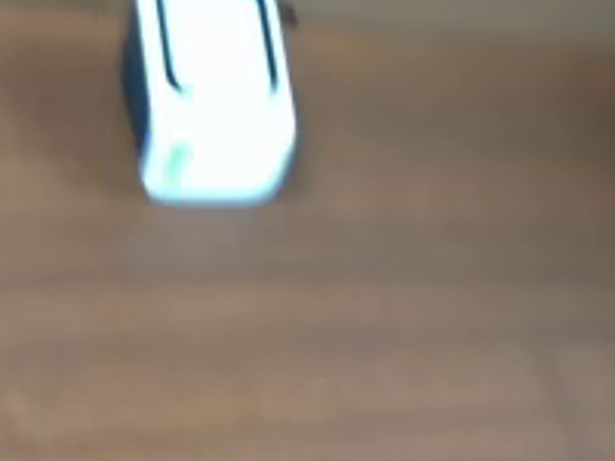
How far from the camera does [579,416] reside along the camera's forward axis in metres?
0.616

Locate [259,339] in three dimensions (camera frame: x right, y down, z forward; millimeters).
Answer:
(-28, 63, 566)

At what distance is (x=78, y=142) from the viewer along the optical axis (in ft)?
1.999

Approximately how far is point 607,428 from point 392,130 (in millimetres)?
248

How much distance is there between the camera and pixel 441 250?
0.664 metres

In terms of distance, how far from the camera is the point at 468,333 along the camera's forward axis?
2.054 feet

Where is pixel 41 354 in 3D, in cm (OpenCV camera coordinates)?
(-13.9, 6.5, 50.7)

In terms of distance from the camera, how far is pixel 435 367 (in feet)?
1.966

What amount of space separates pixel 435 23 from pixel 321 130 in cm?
16.9

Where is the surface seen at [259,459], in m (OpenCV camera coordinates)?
(-0.026, 0.120, 0.516)

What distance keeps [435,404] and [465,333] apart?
0.200ft

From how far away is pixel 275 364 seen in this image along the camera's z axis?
0.558m

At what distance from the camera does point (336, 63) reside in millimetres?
746

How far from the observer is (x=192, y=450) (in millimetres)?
505

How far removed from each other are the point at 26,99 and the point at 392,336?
0.268 m

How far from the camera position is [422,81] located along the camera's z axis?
769mm
